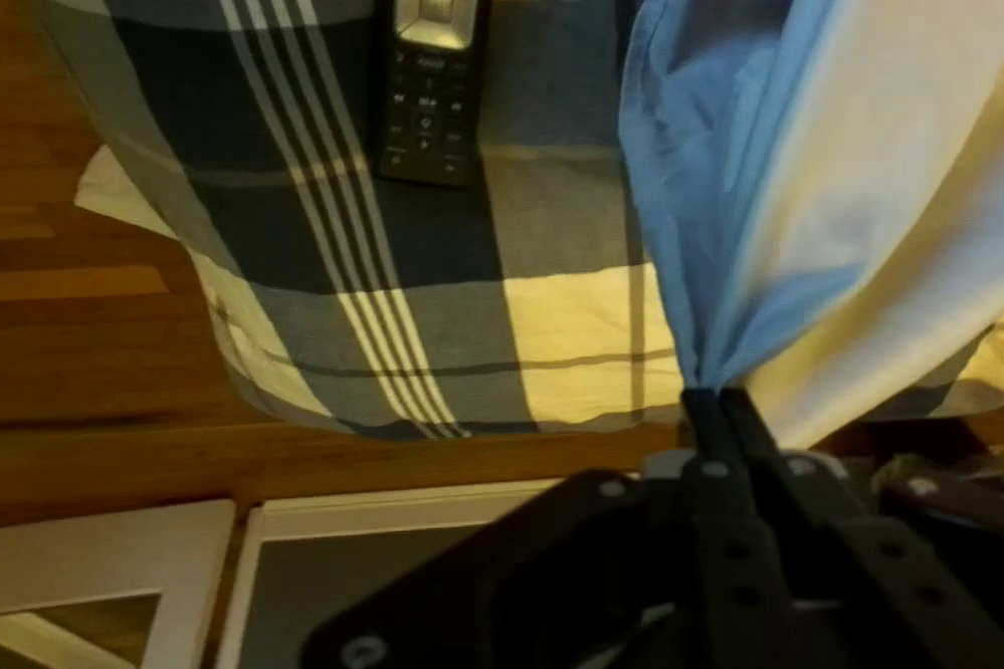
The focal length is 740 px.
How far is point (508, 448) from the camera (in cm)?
171.1
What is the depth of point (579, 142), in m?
0.376
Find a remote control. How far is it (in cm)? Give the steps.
Pixel: (430, 115)
Endpoints: (386, 86), (478, 95)
Apparent size = sqrt((478 - 386)^2 + (95 - 86)^2) = 92 px
Physical size: about 4.2 cm
Distance = focal length * physical size / apparent size = 740 * 4.2 / 92 = 33.8 cm
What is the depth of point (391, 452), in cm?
167.2
